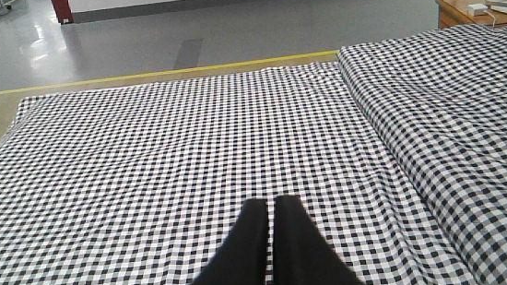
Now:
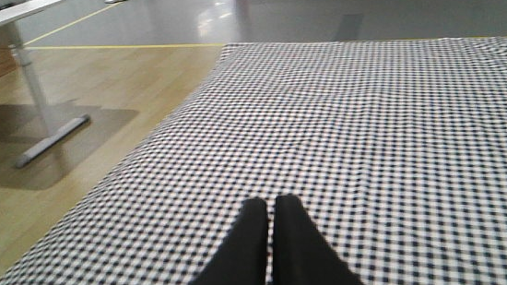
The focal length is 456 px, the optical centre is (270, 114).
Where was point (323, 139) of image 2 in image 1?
[127, 219]
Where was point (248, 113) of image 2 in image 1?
[37, 195]
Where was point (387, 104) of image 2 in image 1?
[206, 157]
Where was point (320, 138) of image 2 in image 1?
[124, 218]
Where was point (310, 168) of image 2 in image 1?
[106, 267]
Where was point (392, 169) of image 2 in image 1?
[205, 248]
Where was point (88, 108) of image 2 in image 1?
out of view
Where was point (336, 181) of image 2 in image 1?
[138, 280]
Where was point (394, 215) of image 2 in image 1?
out of view
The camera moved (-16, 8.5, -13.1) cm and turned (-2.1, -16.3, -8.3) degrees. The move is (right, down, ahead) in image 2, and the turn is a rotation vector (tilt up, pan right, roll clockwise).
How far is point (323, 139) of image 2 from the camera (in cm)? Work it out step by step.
Match in image 1: (127, 219)
Lens distortion: small
Corrected for the turn = (127, 219) rotated by (2.1, 16.3, 8.3) degrees = (250, 185)
Shift in x = 250 − 323 = -73 px
Pixels from centre = 250 − 270 = -20 px
Depth = (focal length × move right − pixels from centre × move ahead) ÷ shift = (456 × (-16) − (-20) × (-13.1)) ÷ (-73) = (-7296 − 262) ÷ (-73) = -7558 ÷ (-73) = 103.5 cm
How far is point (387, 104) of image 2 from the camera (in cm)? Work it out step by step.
Match in image 1: (206, 157)
Lens distortion: small
Corrected for the turn = (206, 157) rotated by (2.1, 16.3, 8.3) degrees = (332, 140)
Shift in x = 332 − 387 = -55 px
Pixels from centre = 332 − 270 = 62 px
Depth = (focal length × move right − pixels from centre × move ahead) ÷ shift = (456 × (-16) − 62 × (-13.1)) ÷ (-55) = (-7296 − (-812.2)) ÷ (-55) = -6483.8 ÷ (-55) = 117.9 cm
